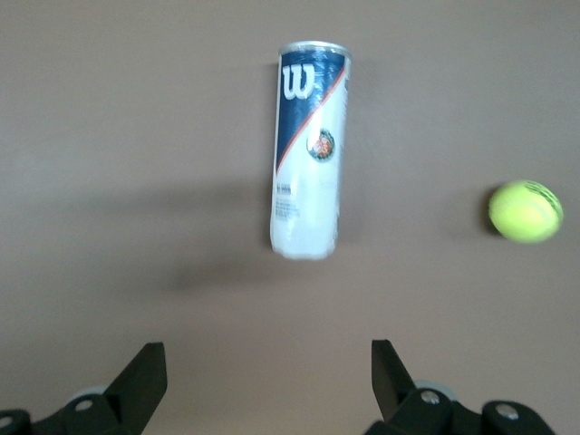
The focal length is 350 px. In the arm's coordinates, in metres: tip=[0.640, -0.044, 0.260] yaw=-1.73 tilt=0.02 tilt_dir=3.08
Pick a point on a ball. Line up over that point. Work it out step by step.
Ball: at (526, 211)
Where the gripper would land: (279, 247)
Offset right in the picture ≈ 0.256 m
Offset up in the picture ≈ 0.036 m
Picture right, in the arm's axes = (cos(yaw), sin(yaw)) = (cos(-1.73), sin(-1.73)) = (-0.159, -0.987)
Picture up, in the arm's axes = (-sin(yaw), cos(yaw)) = (0.987, -0.159)
Move = offset right · picture right + offset up · picture up = 0.256 · (-0.159, -0.987) + 0.036 · (0.987, -0.159) = (-0.005, -0.258) m
Target = tip + move = (0.640, -0.044) + (-0.005, -0.258) = (0.635, -0.302) m
Distance to move = √((-0.005)² + (-0.258)²) = 0.258 m
Lined up already (within 0.02 m)? 0.258 ≥ 0.02, so no
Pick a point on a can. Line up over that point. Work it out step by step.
Can: at (309, 147)
Where the gripper would land: (279, 247)
Offset right in the picture ≈ 0.031 m
Offset up in the picture ≈ 0.103 m
Picture right, in the arm's axes = (cos(yaw), sin(yaw)) = (cos(-1.73), sin(-1.73)) = (-0.159, -0.987)
Picture up, in the arm's axes = (-sin(yaw), cos(yaw)) = (0.987, -0.159)
Move = offset right · picture right + offset up · picture up = 0.031 · (-0.159, -0.987) + 0.103 · (0.987, -0.159) = (0.097, -0.047) m
Target = tip + move = (0.640, -0.044) + (0.097, -0.047) = (0.737, -0.091) m
Distance to move = √(0.097² + (-0.047)²) = 0.108 m
Lined up already (within 0.02 m)? 0.108 ≥ 0.02, so no
